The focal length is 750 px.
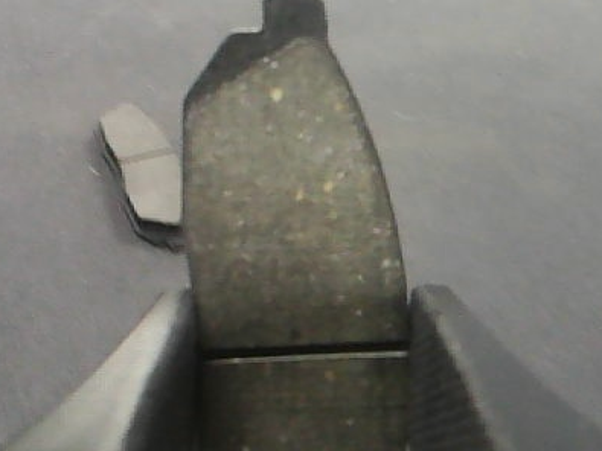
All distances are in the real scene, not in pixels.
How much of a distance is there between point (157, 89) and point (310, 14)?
0.38m

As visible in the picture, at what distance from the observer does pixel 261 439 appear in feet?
0.40

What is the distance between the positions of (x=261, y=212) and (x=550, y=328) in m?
0.33

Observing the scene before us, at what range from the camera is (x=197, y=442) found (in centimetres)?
12.3

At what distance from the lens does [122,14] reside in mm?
547

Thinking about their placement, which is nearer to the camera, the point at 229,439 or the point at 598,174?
the point at 229,439

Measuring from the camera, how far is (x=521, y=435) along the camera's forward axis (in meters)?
0.08

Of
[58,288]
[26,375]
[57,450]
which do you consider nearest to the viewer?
[57,450]

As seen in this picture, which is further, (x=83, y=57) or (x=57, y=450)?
(x=83, y=57)

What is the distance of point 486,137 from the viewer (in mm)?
512

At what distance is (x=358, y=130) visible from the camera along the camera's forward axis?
4.98 inches

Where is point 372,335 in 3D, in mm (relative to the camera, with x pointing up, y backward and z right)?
(-17, -122, 11)

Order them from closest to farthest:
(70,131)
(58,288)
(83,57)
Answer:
(58,288) < (70,131) < (83,57)

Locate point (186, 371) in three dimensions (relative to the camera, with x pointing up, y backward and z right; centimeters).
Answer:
(-2.1, -11.4, -1.7)

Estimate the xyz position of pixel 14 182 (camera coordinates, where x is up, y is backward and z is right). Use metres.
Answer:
(0.025, -0.421, -0.160)

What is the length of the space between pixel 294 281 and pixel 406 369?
0.074ft

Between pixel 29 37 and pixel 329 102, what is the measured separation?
443mm

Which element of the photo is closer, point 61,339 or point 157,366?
point 157,366

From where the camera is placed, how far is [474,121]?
52.4 cm

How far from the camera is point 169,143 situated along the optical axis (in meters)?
0.46

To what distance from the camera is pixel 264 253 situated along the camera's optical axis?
0.12m

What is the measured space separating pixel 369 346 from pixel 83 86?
40.9 cm
